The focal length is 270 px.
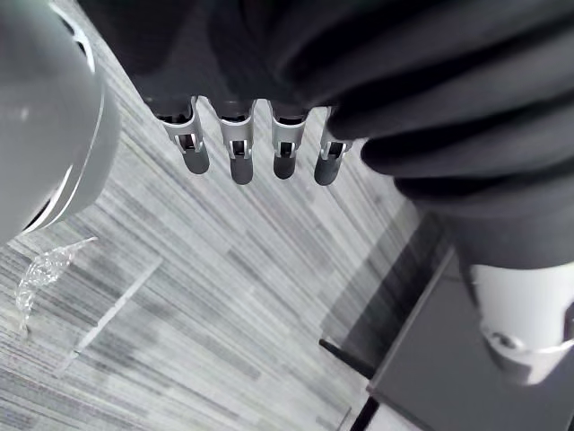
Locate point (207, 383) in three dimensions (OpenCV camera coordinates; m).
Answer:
(-0.238, 0.441, 0.755)

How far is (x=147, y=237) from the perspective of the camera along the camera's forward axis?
2.065ft

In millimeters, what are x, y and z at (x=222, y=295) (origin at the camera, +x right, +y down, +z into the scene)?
(-196, 197, 751)

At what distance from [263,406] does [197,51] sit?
101.8cm

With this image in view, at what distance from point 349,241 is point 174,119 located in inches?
35.86

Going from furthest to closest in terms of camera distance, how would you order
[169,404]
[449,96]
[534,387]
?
[169,404], [534,387], [449,96]

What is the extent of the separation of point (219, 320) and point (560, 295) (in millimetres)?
775

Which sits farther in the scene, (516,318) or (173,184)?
(173,184)

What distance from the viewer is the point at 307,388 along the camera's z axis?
3.159 feet

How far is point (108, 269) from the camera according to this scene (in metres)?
0.59

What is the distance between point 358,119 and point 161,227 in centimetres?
66.9

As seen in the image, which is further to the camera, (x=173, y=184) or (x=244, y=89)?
(x=173, y=184)

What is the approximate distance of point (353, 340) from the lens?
106.8cm

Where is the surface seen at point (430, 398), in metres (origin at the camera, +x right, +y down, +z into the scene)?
(0.290, 0.371, 0.581)

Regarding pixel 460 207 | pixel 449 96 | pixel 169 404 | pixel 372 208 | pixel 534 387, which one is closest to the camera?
pixel 449 96

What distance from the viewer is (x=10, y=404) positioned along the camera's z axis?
0.52m

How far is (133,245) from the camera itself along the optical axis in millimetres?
615

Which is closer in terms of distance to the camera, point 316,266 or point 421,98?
point 421,98

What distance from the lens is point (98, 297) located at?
1.931 ft

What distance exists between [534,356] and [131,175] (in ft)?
2.25

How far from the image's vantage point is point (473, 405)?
52.6 cm

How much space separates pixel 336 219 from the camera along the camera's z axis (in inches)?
37.16

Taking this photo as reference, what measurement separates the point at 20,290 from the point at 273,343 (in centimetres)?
62.7
